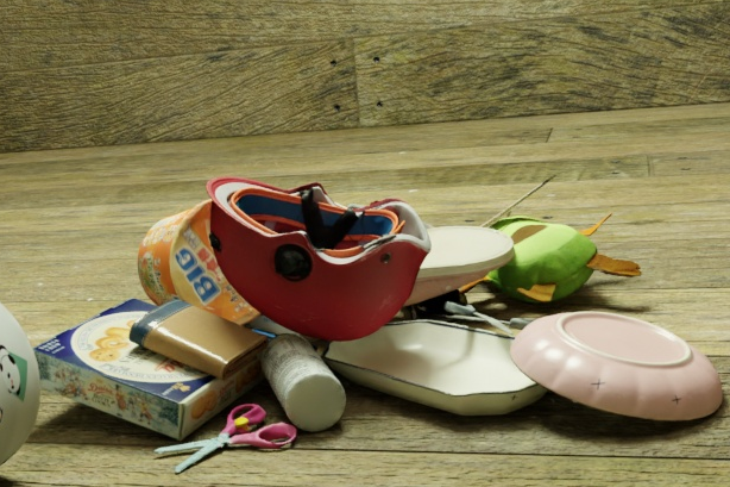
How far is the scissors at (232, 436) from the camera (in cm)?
99.8
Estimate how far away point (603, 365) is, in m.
0.981
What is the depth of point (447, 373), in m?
1.077
